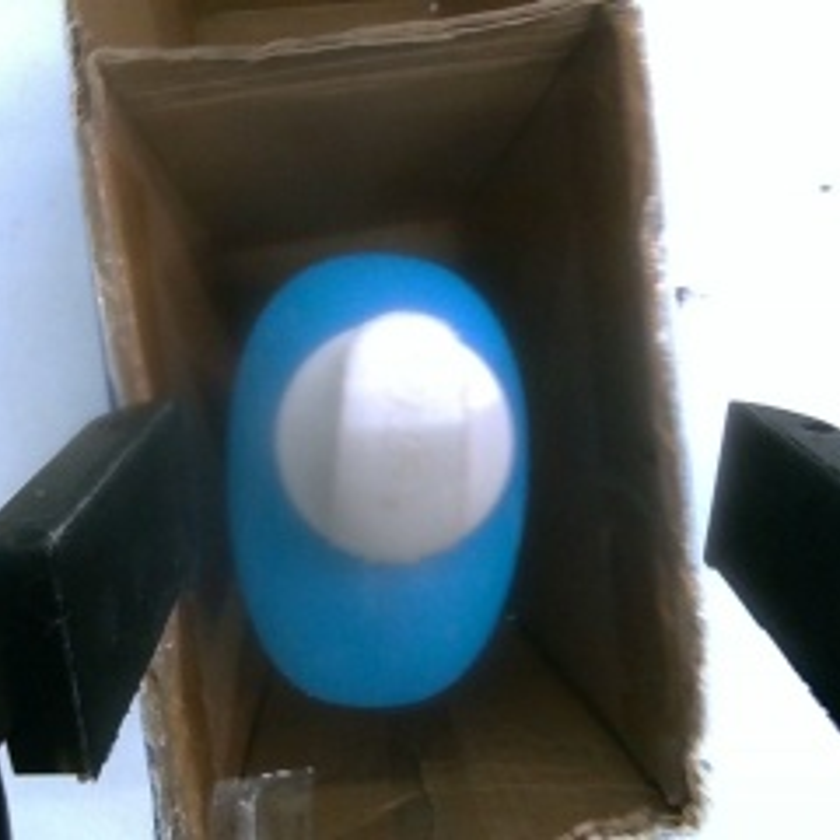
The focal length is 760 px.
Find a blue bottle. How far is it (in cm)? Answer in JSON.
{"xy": [379, 509], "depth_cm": 10.1}
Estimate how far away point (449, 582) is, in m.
0.13
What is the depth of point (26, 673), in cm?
7.0
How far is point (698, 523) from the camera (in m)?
0.30
